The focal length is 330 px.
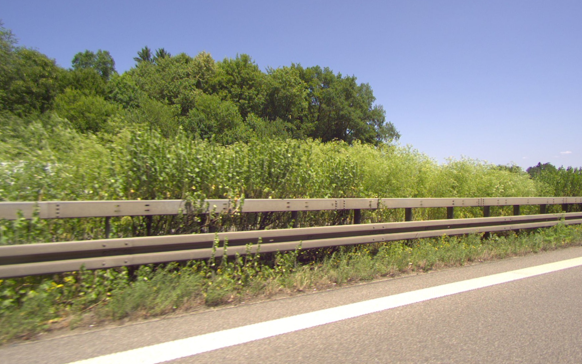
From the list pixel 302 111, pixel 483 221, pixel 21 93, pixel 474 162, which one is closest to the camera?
pixel 483 221

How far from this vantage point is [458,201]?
7118mm

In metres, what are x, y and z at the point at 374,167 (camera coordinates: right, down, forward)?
(1.67, -0.29, 6.56)

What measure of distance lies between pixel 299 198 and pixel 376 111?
69.0 m

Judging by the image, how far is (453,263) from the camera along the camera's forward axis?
19.5ft

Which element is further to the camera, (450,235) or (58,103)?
(58,103)

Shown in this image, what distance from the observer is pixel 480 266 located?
5736 mm

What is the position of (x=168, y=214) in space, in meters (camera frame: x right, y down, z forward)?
(-1.66, 0.43, 4.43)

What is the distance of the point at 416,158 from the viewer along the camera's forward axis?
7.91 m

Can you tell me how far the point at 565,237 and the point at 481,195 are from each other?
2.77 meters

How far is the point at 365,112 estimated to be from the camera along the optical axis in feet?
225

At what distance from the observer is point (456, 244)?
6.34 m

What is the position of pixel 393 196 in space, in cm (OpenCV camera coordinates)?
(226, 31, 724)

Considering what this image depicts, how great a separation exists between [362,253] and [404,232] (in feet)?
3.20

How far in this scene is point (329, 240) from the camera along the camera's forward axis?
5.13 m

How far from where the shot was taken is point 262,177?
5.04m

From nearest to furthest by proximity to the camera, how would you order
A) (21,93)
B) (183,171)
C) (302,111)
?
(183,171), (21,93), (302,111)

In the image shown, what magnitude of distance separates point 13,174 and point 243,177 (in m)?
3.28

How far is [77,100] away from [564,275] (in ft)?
130

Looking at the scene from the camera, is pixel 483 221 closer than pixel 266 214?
No

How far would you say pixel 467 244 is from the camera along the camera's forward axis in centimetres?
643

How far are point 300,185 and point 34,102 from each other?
124 ft
